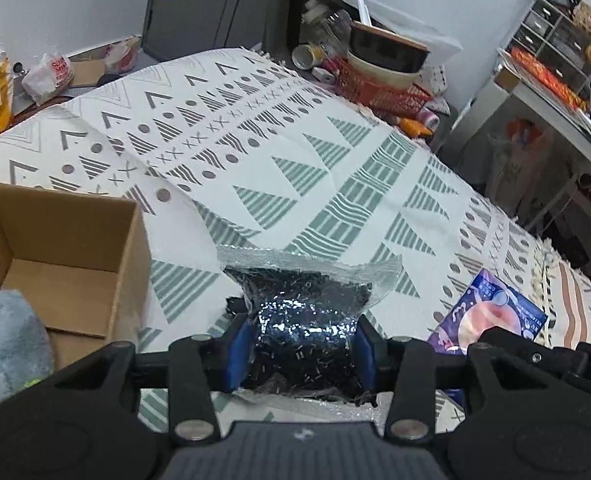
Is distance camera to the point at <383, 248> smaller than 38 inches?
Yes.
Depth reading at the patterned bedspread at <306, 161>? It may not be in the frame, in which case answer 'not visible'.
19.5 inches.
Give a pixel on the open cardboard box, and its distance along the optical axis in inches. It may not be in the frame, in which case answer 'not visible'.
<59, 251>, 11.0 inches
Nearer to camera: the point at <459, 68>, or the point at <388, 133>?
The point at <388, 133>.
